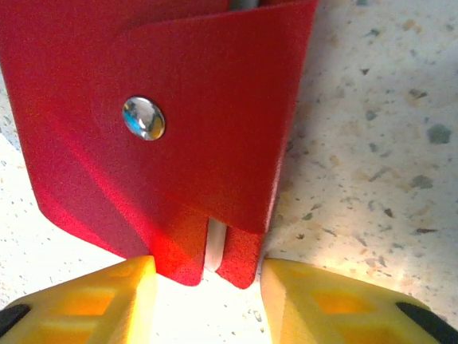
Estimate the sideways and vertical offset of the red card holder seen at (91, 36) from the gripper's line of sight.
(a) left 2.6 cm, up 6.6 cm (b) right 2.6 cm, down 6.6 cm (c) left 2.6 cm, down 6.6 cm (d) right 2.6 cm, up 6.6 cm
a
